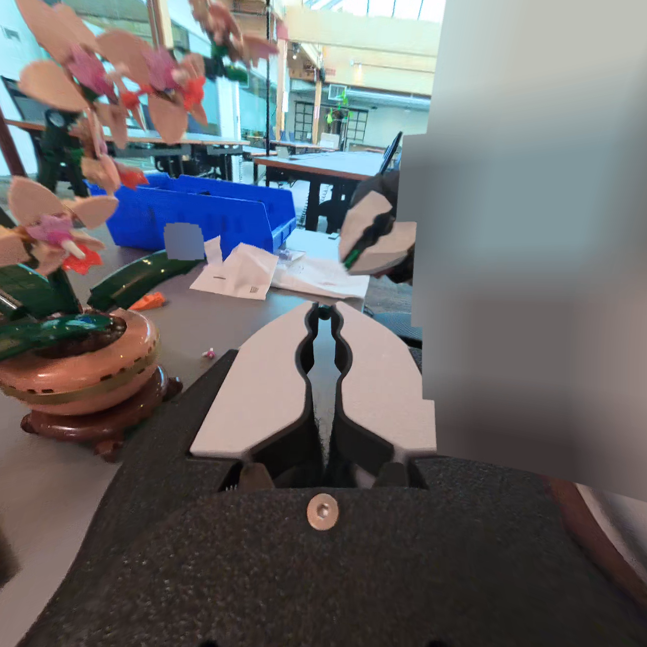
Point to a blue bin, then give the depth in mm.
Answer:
(196, 213), 424 mm

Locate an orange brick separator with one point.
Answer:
(149, 301)

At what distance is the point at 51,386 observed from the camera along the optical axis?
14.3 centimetres

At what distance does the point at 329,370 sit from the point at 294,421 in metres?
0.210

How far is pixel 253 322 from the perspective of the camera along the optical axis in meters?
0.333

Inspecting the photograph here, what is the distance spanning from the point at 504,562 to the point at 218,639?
44 millimetres

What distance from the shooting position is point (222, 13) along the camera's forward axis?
0.424 feet

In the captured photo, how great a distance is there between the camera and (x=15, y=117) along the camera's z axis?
11.573 ft

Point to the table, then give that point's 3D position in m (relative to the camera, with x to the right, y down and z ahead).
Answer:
(217, 322), at (-0.128, -0.001, 0.326)

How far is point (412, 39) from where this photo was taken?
192.26 inches

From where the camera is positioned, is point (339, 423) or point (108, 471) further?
point (108, 471)

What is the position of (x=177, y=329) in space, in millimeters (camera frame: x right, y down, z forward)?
(-164, 7, 304)

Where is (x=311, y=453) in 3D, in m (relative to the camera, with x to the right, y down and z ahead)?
(-0.009, 0.096, 0.201)

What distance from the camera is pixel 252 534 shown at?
0.047 meters

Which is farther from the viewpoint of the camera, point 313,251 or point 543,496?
point 313,251

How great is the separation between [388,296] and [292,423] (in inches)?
80.71

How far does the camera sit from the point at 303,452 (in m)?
0.076

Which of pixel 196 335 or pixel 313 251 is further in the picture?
pixel 313 251

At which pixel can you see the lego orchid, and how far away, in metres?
(105, 87), 0.113 metres

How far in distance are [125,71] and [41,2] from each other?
27mm

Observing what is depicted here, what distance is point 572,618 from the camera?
0.126ft
